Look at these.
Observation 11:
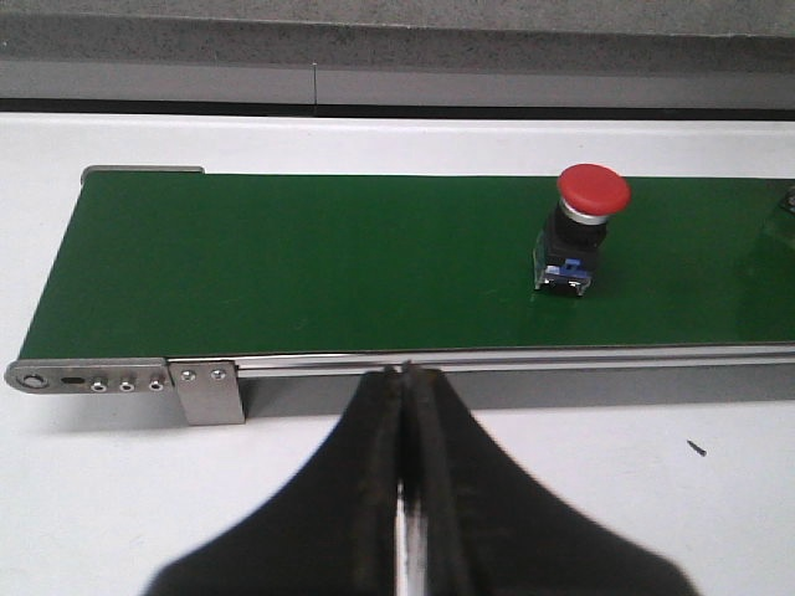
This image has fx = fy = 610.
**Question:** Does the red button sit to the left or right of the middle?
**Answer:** right

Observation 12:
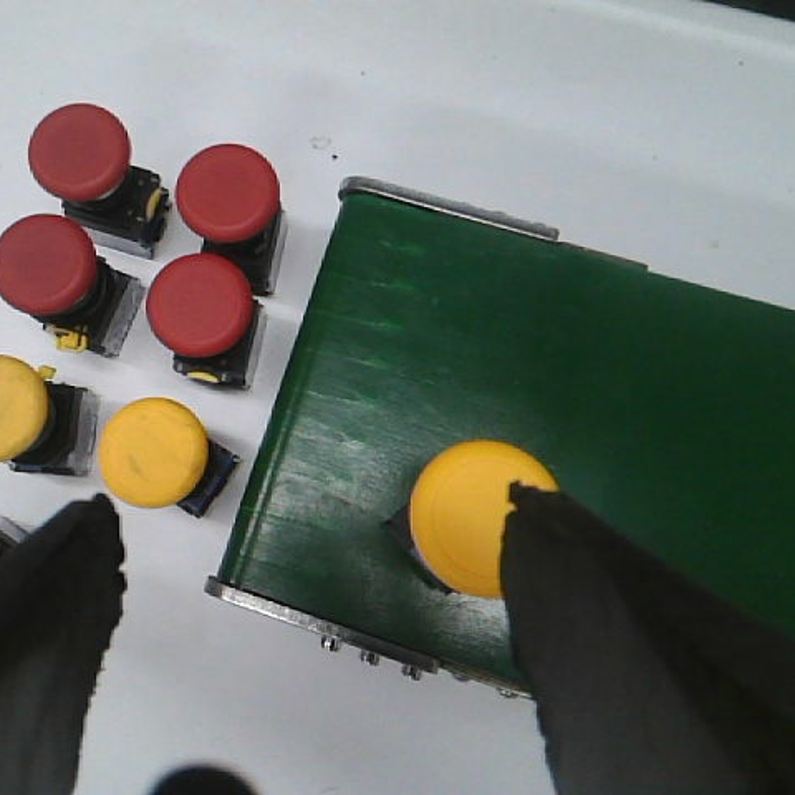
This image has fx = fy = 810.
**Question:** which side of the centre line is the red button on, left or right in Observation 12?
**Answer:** left

